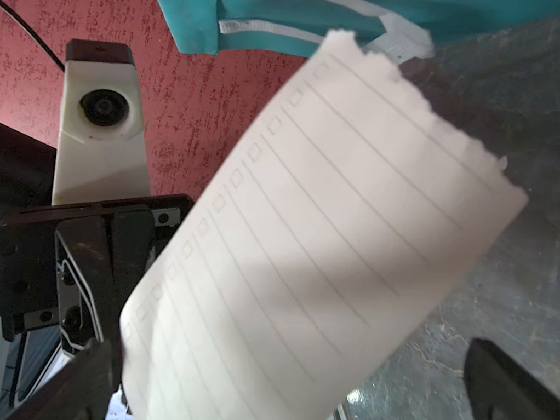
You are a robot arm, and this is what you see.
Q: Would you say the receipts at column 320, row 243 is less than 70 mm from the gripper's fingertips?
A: yes
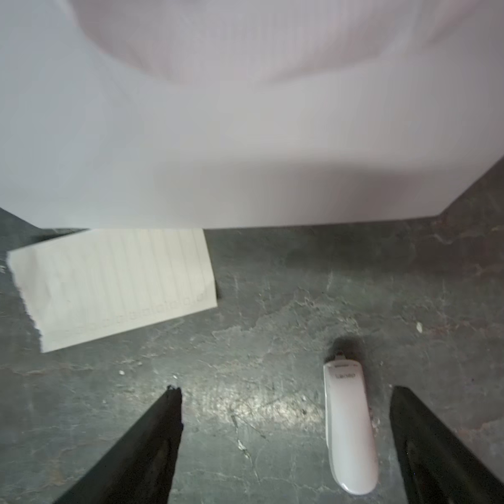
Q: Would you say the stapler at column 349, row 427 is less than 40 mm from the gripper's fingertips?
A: no
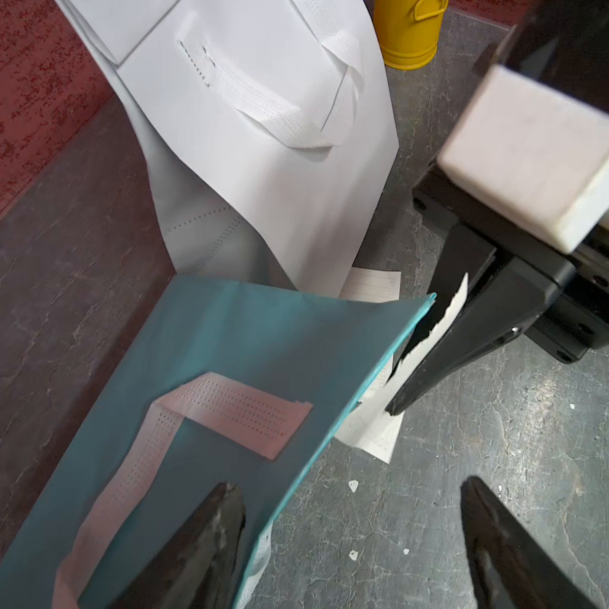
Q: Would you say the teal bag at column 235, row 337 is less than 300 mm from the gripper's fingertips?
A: yes
